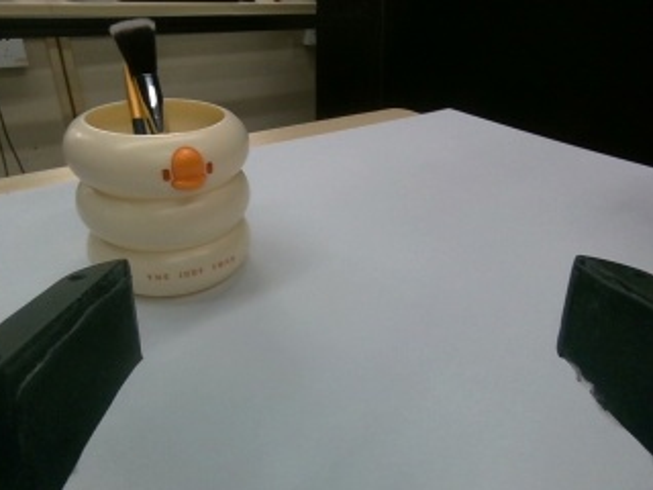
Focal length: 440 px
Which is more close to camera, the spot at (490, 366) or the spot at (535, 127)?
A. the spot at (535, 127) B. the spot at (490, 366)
B.
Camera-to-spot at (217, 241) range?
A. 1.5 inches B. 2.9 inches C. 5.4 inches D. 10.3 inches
D.
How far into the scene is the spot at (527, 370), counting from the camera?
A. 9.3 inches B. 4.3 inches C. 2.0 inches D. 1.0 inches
A.
